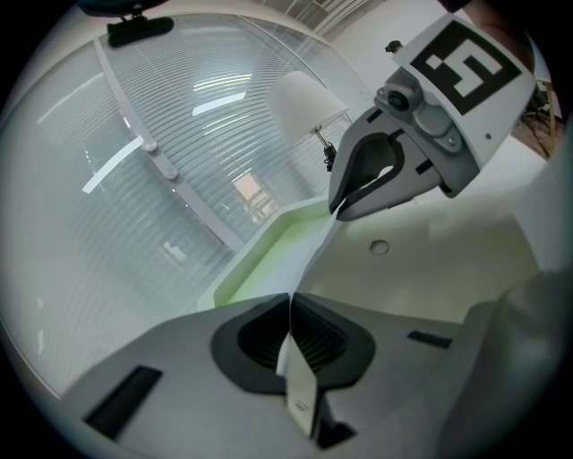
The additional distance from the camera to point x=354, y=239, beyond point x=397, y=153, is 4.6 inches.
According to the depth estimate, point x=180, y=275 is 10.8 inches from the camera.
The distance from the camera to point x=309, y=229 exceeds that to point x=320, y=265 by 3.1 inches.
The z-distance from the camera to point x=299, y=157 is 19.2 inches.
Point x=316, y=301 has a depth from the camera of 3.6 inches.
